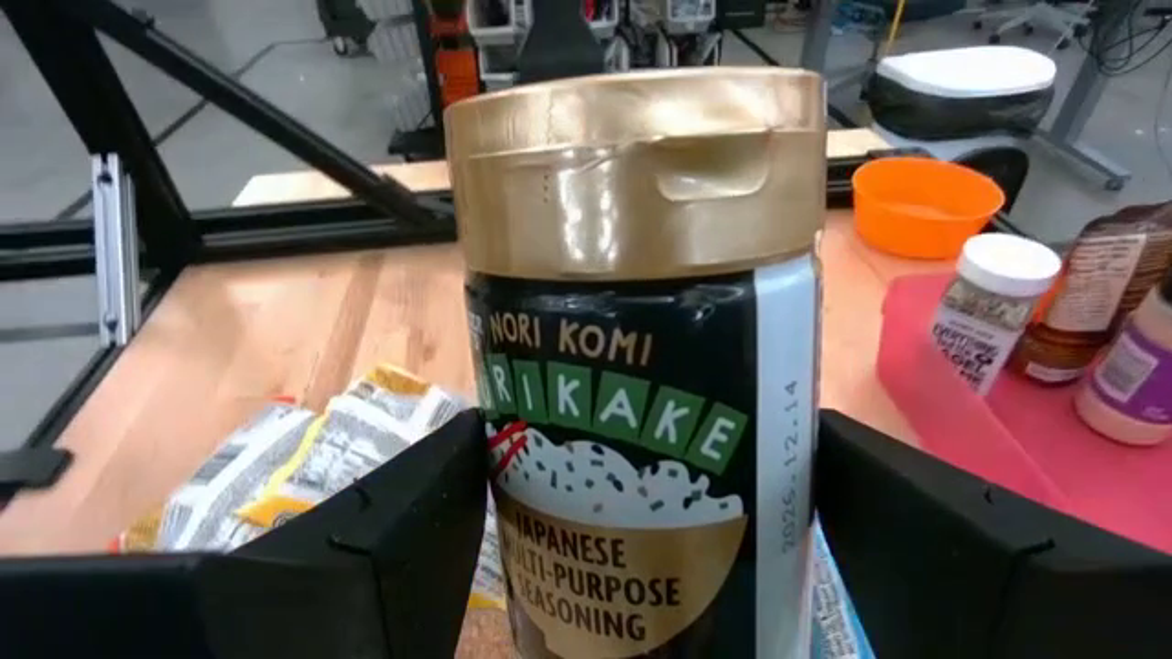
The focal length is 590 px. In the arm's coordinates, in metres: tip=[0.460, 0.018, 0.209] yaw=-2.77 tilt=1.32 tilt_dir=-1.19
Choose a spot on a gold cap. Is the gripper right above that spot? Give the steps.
Gold cap: pixel (636, 174)
Where the gripper would land: below the image
Error right in the image ≈ -0.002 m
Error up in the image ≈ -0.012 m (measured parallel to the ground, though from here the point appears above the landing spot)
Image right, in the arm's axes = (cos(yaw), sin(yaw)) = (cos(-2.77), sin(-2.77)) = (-0.932, -0.363)
Image up, in the arm's axes = (-sin(yaw), cos(yaw)) = (0.363, -0.932)
Move = error right × image right + error up × image up = -0.002 × (-0.932, -0.363) + (-0.012) × (0.363, -0.932) = (-0.002, 0.012) m
Goal = tip + move = (0.460, 0.018) + (-0.002, 0.012) = (0.458, 0.030) m
Length of the move = √((-0.002)² + 0.012²) = 0.012 m
Lined up (within 0.02 m)? 0.012 < 0.02, so yes
